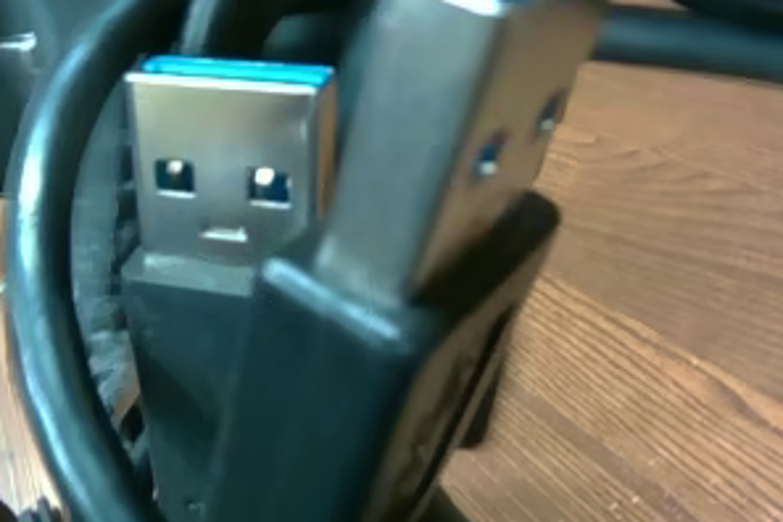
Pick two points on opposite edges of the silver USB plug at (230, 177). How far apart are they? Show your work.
True size ≈ 1.9 cm
Opposite edges: (230, 61), (230, 264)
Size in pixels = 264 − 61 = 203 px
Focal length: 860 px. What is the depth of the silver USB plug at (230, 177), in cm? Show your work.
Distance = focal length × true size ÷ size in pixels = 860 × 1.9 ÷ 203 = 8.0 cm
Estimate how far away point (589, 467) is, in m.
0.45
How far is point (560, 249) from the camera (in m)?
0.58
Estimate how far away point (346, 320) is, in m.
0.07
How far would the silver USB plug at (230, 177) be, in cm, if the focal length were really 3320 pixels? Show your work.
Distance = focal length × true size ÷ size in pixels = 3320 × 1.9 ÷ 203 = 31.1 cm
